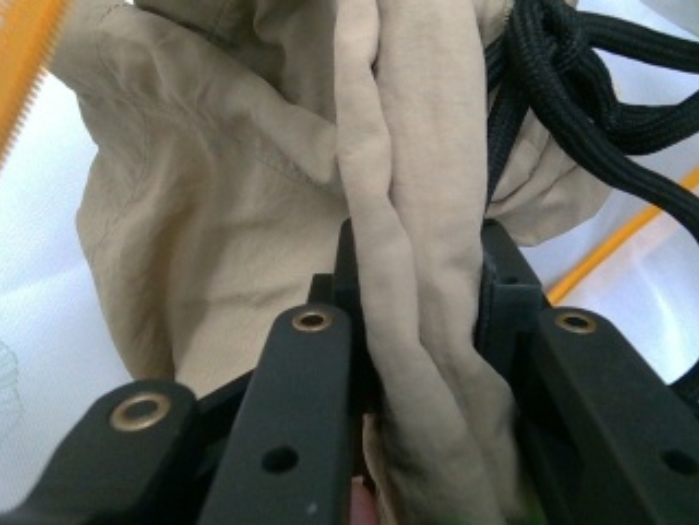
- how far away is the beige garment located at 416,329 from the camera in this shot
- 7.5 centimeters.
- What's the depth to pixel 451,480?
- 7.2 centimeters.
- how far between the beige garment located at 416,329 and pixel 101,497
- 4.6 centimeters.
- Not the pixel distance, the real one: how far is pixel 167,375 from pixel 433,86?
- 11.4 centimeters.
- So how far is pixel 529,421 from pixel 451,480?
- 1.7 centimeters.
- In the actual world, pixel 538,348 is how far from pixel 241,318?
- 8.1 centimeters.
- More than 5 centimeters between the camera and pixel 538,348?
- Yes.
